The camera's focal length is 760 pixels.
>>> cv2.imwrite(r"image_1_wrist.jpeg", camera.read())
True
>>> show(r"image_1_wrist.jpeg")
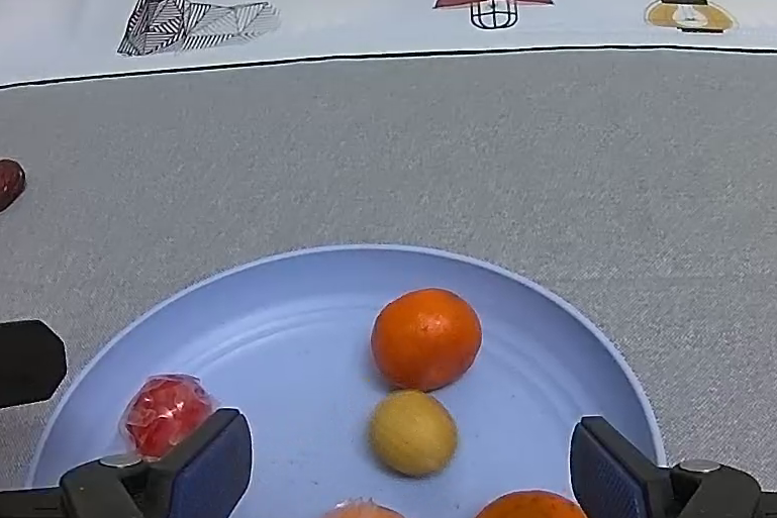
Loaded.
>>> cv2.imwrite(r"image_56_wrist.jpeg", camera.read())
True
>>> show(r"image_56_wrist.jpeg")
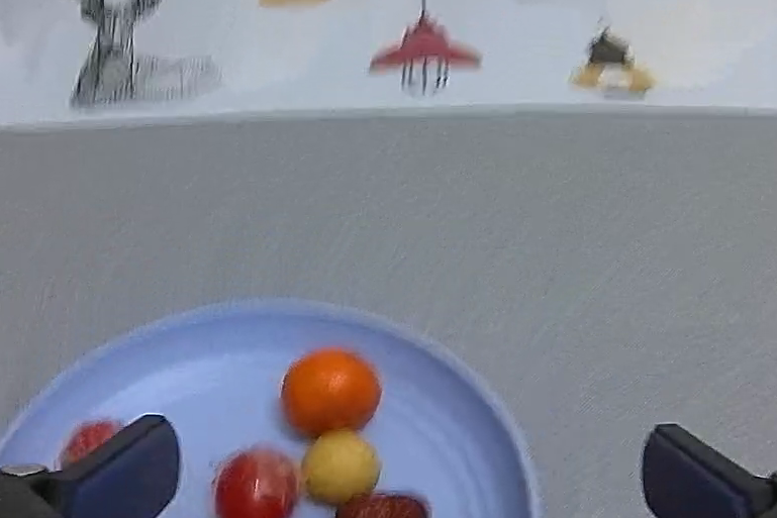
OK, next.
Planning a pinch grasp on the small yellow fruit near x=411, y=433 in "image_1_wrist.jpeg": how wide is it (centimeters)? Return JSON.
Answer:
{"estimate_cm": 2.9}
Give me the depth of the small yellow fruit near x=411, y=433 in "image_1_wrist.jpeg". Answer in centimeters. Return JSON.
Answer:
{"estimate_cm": 23.3}
